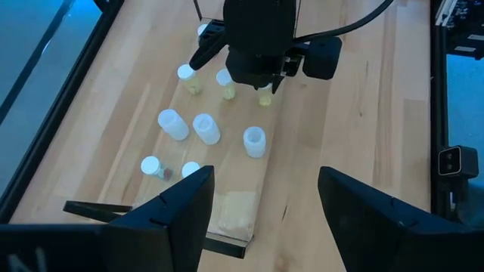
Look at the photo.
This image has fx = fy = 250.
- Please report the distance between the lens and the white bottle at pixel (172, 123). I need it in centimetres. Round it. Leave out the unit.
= 37
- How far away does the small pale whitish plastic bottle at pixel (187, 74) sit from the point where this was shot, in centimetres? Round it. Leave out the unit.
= 40
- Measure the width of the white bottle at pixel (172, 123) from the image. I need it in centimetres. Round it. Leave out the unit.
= 3
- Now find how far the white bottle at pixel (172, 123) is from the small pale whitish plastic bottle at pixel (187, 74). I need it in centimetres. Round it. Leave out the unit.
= 9
